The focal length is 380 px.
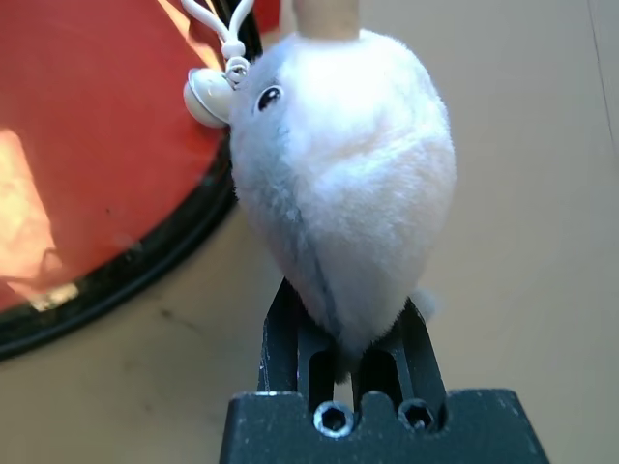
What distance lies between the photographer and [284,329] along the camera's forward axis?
0.299ft

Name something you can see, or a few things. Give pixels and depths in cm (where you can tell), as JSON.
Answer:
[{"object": "white plush toy", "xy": [342, 184], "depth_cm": 7.8}, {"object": "white cord", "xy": [222, 29]}]

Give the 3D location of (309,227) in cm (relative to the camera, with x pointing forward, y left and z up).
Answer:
(7.9, -0.1, 0.1)

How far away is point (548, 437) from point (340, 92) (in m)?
0.248

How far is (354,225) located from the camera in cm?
7.7

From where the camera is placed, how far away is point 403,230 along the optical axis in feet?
0.256

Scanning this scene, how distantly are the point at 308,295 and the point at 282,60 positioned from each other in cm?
5.7

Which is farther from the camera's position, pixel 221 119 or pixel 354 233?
pixel 221 119

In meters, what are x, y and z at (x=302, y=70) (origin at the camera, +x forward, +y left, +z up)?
(0.089, 0.000, 0.038)

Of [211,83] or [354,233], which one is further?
[211,83]

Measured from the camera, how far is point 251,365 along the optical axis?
15.0 centimetres

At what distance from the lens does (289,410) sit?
5.6cm

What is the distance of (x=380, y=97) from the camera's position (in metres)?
0.084

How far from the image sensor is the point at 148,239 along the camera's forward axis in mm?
142

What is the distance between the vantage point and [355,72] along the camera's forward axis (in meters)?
0.087

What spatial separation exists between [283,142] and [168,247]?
0.269ft

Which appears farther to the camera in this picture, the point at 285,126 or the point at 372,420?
the point at 285,126
